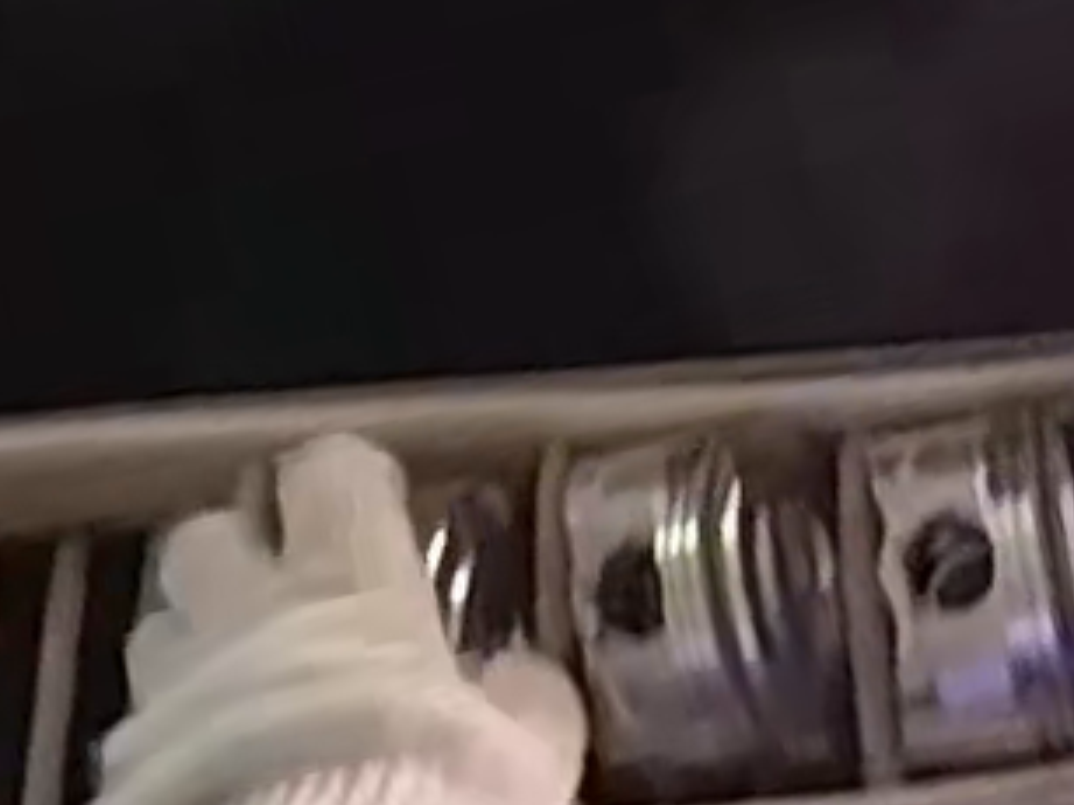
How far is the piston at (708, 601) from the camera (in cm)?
49.9
